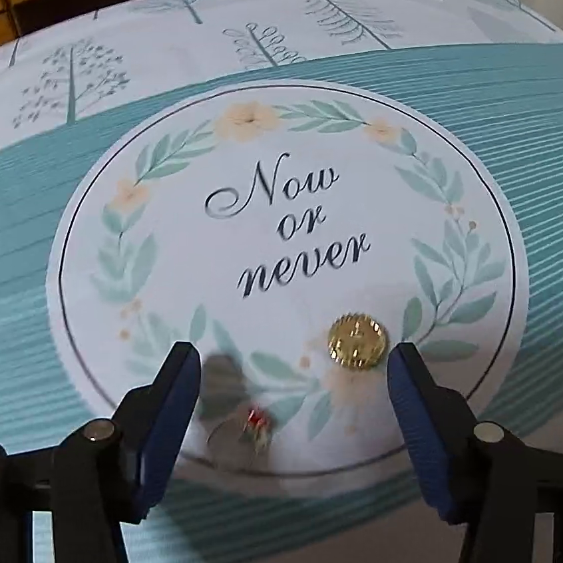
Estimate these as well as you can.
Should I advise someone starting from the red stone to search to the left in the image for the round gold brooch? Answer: no
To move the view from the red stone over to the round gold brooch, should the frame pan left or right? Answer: right
